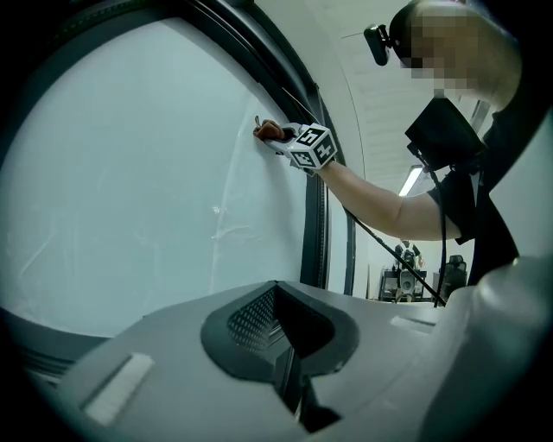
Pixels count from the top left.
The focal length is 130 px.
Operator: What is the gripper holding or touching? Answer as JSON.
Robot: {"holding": null, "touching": null}
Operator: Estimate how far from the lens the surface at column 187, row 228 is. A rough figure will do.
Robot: Approx. 198 millimetres
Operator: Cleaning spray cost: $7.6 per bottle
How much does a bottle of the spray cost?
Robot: The spray costs $7.6 per bottle.
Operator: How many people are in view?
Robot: Just one
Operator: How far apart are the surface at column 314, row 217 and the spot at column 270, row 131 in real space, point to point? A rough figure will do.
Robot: Approx. 386 millimetres
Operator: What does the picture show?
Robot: A person with a blurred face and a camera on their head reaches toward a large pale window-like panel, wearing a cube with black and white markers at the wrist.
